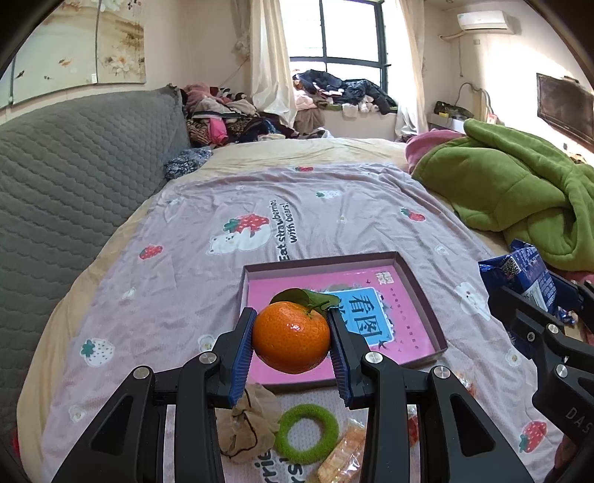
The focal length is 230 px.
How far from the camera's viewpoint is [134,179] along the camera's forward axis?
0.799 meters

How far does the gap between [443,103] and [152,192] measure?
3.346 m

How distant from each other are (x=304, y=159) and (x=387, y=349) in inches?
37.76

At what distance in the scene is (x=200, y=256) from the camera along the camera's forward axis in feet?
1.584

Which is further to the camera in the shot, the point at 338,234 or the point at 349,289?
the point at 338,234

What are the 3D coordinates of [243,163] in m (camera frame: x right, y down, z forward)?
(-0.249, -0.453, 1.061)

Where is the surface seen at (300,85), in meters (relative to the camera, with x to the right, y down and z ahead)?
(0.087, -2.007, 2.180)

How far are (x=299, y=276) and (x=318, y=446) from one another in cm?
29.2

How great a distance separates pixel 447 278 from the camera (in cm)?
38.5

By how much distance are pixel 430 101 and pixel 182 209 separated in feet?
10.456

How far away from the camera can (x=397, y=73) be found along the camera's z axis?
2.070m

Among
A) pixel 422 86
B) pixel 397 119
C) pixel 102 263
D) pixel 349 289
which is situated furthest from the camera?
pixel 397 119

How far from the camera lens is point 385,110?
223.5 centimetres

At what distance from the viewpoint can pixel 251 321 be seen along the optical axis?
4.12 inches

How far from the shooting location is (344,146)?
1.232 metres

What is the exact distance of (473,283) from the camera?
36.5 centimetres

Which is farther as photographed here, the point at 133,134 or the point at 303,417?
the point at 133,134
